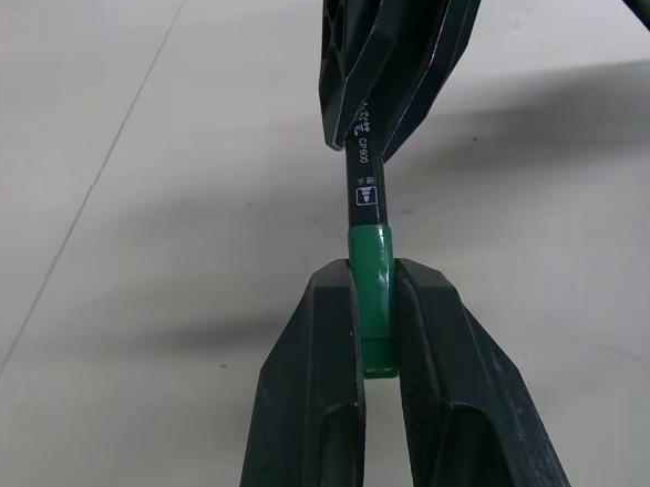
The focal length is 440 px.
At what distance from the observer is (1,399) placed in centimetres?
19.5

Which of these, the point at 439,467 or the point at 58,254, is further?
the point at 58,254

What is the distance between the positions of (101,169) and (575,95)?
30.3cm

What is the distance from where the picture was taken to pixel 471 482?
62 millimetres

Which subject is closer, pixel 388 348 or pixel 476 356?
pixel 476 356

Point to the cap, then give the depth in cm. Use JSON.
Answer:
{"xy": [371, 282], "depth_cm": 9.4}

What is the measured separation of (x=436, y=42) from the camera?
3.80 inches

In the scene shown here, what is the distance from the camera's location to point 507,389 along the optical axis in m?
0.063

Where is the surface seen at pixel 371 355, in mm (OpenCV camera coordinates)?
(9, 23, 89)

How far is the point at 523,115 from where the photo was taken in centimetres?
25.7

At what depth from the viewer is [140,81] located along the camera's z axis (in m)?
0.346

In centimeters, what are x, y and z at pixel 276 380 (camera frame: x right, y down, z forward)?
(-0.7, 2.0, 6.5)

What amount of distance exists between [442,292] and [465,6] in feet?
0.208

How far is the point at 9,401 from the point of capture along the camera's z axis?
19.3cm

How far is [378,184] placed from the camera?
4.11 inches

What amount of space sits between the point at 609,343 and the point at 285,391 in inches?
6.29

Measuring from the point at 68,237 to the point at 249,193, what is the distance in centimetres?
10.7

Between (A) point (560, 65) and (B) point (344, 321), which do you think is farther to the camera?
(A) point (560, 65)
